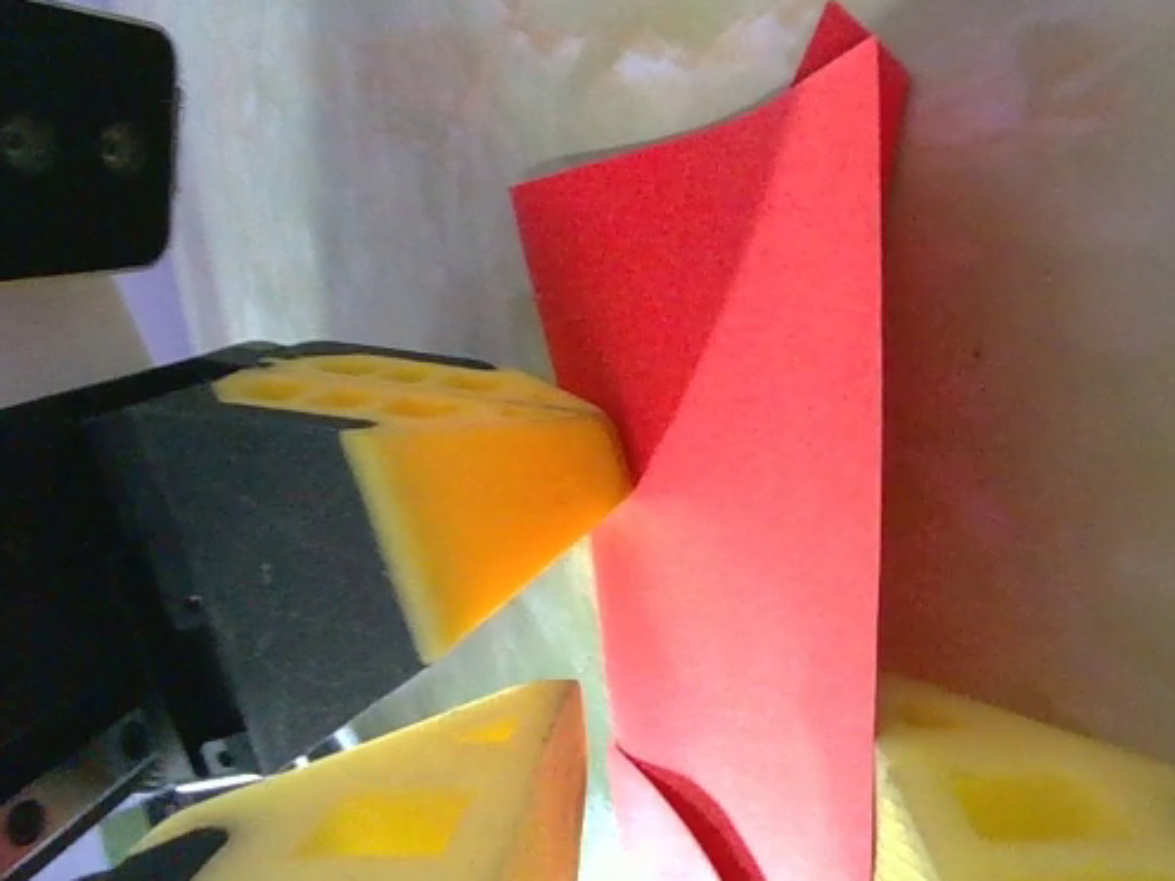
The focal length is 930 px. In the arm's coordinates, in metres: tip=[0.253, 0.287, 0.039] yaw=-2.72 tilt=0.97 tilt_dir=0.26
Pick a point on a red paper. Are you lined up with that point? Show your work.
Red paper: at (707, 268)
Spot straight below the gripper: (869, 635)
Offset right in the picture ≈ -0.029 m
Offset up in the picture ≈ 0.038 m
Picture right, in the arm's axes = (cos(yaw), sin(yaw)) = (cos(-2.72), sin(-2.72)) = (-0.912, -0.409)
Picture up, in the arm's axes = (-sin(yaw), cos(yaw)) = (0.409, -0.912)
Move = offset right × picture right + offset up × picture up = -0.029 × (-0.912, -0.409) + 0.038 × (0.409, -0.912) = (0.042, -0.023) m
Target = tip + move = (0.253, 0.287) + (0.042, -0.023) = (0.295, 0.264) m
Length of the move = √(0.042² + (-0.023)²) = 0.048 m
Lined up (within 0.02 m)? 0.048 ≥ 0.02, so no
